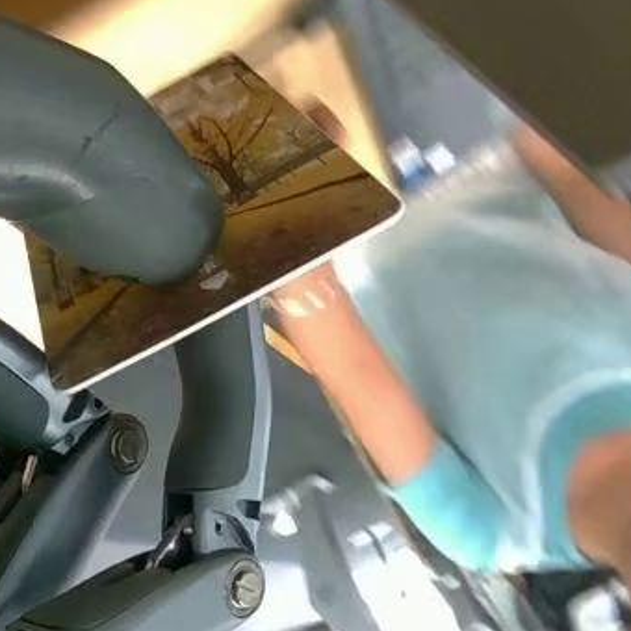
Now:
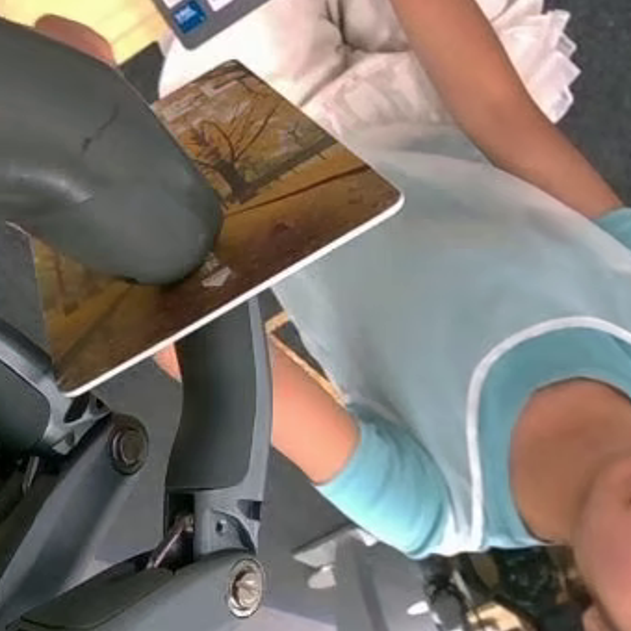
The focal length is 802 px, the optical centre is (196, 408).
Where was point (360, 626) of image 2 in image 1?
[327, 568]
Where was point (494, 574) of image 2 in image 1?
hidden
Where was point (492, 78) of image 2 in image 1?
hidden
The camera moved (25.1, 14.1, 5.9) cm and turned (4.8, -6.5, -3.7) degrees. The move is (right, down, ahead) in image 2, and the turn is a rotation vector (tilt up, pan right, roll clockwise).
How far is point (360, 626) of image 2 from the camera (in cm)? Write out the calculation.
Same point in image 1: (327, 568)
Lens distortion: small
Corrected for the turn = (327, 568) rotated by (-4.8, 6.5, 3.7) degrees = (413, 656)
Disparity in x = 413 - 360 = 53 px
Pixels from centre = 413 - 196 = 217 px
Depth = (focal length * move right - pixels from centre * move ahead) / disparity = (802 * 25.1 - 217 * 5.9) / 53 = (20130.2 - 1280.3) / 53 = 18849.9 / 53 = 355.7 cm
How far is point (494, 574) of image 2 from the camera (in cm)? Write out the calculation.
Same point in image 1: hidden, so can't triangulate
Depth by eye: about 193.4 cm
